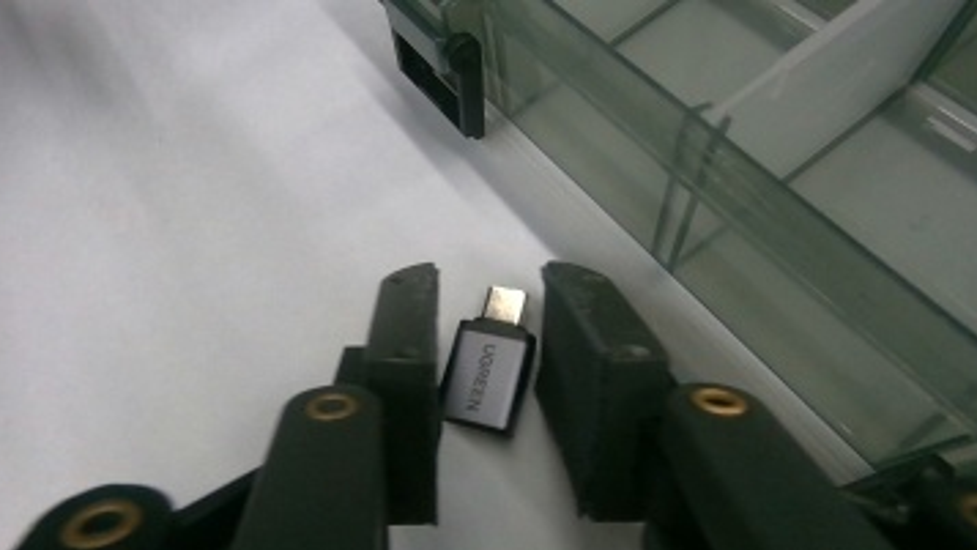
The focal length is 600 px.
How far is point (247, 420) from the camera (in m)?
0.115
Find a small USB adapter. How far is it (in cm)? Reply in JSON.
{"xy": [491, 359], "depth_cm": 10.2}
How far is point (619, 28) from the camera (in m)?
0.131
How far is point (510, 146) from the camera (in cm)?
12.6
